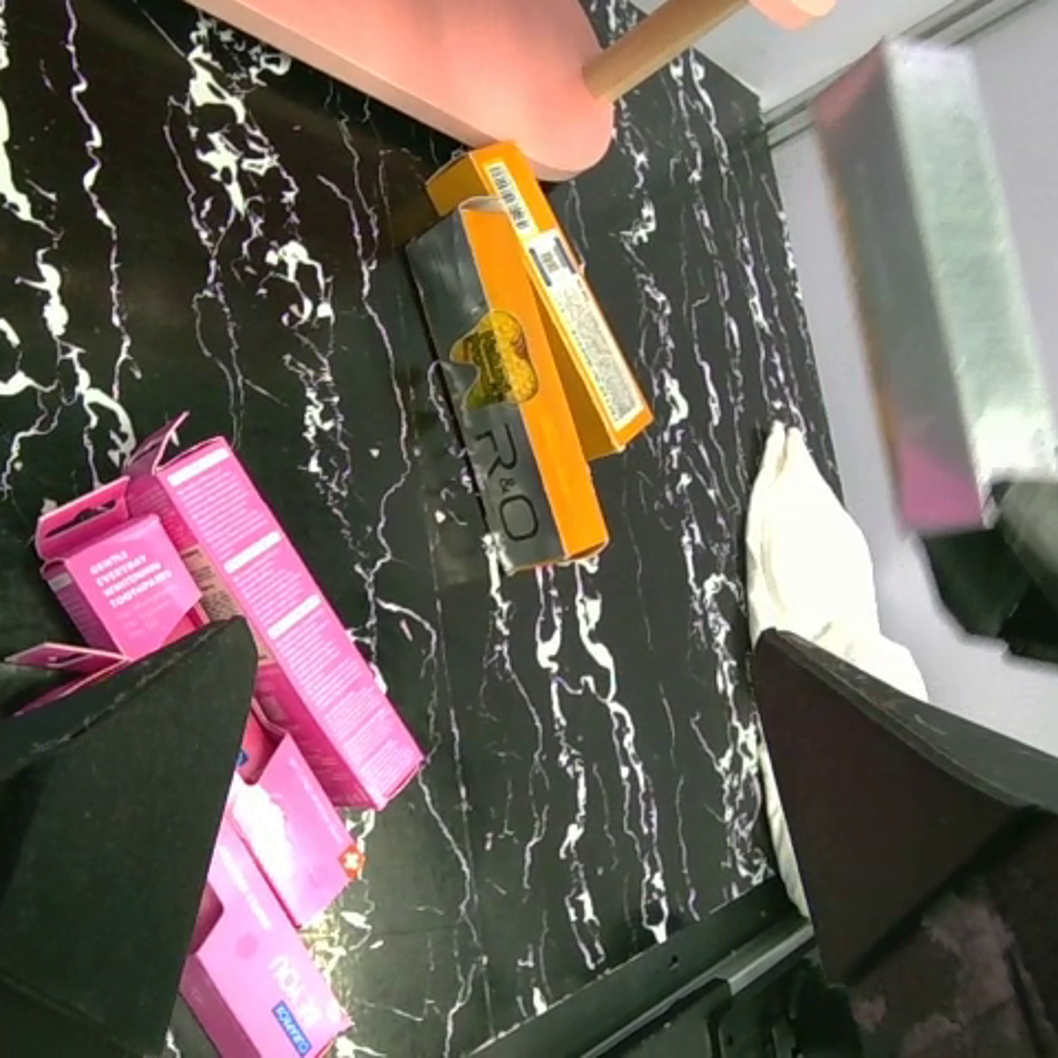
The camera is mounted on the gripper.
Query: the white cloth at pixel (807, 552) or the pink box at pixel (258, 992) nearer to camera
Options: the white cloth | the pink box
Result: the pink box
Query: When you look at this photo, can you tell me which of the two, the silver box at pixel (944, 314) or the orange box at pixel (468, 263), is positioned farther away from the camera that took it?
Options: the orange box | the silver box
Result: the orange box
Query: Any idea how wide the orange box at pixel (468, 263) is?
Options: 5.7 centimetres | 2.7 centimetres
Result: 5.7 centimetres
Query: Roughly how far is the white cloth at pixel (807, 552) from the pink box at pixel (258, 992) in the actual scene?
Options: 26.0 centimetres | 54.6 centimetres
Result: 54.6 centimetres
